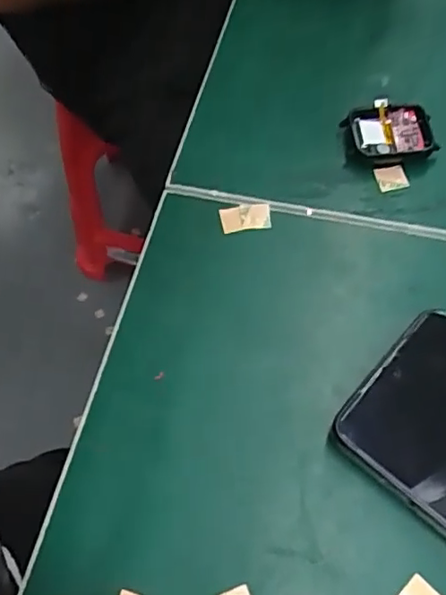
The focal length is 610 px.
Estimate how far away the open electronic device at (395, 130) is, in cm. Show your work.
Edge pixels: (340, 126), (431, 126)
Real size: about 5.0 cm
Apparent size = 431 - 340 = 91 px
Depth = focal length * real size / apparent size = 610 * 5.0 / 91 = 33.5 cm
